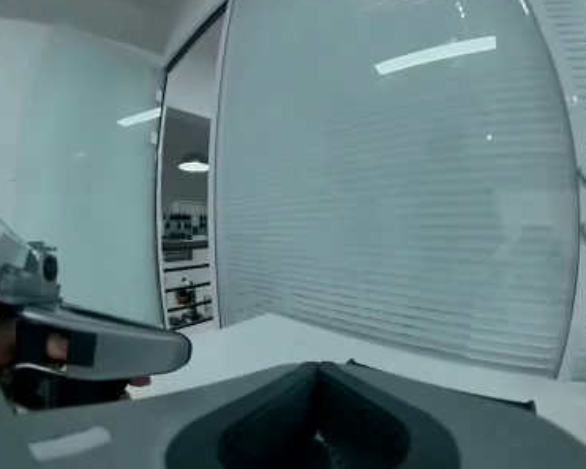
In this photo, of the point at [510, 223] and the point at [390, 71], the one closer to the camera is the point at [510, 223].
As for the point at [308, 49] and the point at [267, 78], the farther away is the point at [267, 78].
Of the two, the point at [518, 382] and the point at [253, 206], the farther is the point at [253, 206].
From the point at [510, 223] to the point at [253, 206] it is 73.4 cm.
